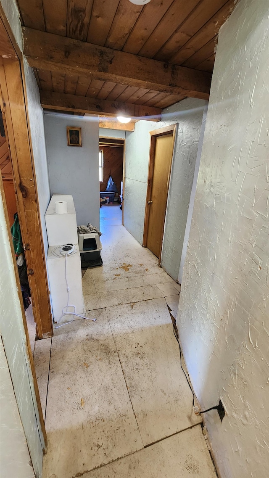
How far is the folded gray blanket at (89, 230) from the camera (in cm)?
309.8
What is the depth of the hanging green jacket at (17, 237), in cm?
159.4
